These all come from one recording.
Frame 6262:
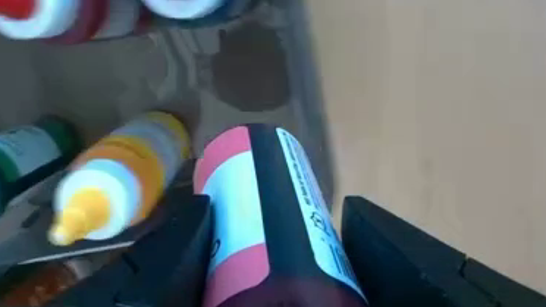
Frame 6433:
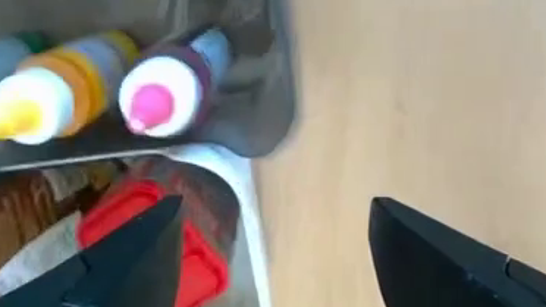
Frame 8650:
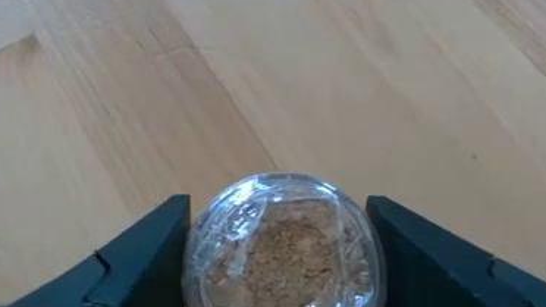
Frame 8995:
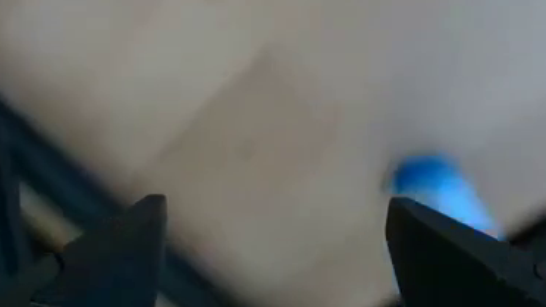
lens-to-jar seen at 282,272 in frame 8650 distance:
0.09 m
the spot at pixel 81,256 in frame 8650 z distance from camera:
0.14 m
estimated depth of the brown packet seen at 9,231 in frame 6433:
0.20 m
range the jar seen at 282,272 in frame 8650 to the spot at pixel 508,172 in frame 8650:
0.10 m
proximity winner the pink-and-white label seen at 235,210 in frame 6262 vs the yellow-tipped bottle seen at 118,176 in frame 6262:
The pink-and-white label
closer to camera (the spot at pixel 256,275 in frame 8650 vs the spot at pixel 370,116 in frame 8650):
The spot at pixel 256,275 in frame 8650
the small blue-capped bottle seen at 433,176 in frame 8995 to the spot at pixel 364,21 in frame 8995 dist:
0.07 m
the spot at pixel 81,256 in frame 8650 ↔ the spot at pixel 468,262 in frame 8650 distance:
0.11 m
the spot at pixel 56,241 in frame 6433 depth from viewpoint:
0.22 m
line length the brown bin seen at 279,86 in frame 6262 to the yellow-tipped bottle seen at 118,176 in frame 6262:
0.11 m
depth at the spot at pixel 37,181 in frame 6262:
0.22 m
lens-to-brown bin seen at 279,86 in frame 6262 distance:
0.25 m
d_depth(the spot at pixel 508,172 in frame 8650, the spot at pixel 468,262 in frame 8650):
0.08 m
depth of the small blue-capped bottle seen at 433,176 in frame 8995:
0.21 m
